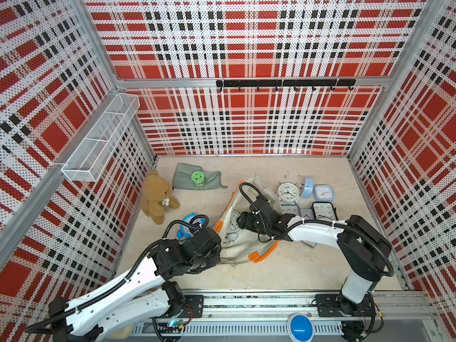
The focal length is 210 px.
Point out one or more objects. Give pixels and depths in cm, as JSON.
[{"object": "black hook rail", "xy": [333, 83], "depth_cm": 89.5}]
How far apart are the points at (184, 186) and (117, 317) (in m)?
0.649
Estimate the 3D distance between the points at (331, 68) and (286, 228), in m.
0.708
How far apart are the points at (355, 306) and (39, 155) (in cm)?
101.3
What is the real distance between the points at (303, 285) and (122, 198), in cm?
87.0
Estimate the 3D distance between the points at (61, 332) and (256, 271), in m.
0.600
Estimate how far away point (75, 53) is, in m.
0.718
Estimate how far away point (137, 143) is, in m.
1.117
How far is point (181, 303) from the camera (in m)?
0.662
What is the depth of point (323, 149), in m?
1.250
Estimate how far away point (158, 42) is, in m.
0.806
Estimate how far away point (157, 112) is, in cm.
104.7
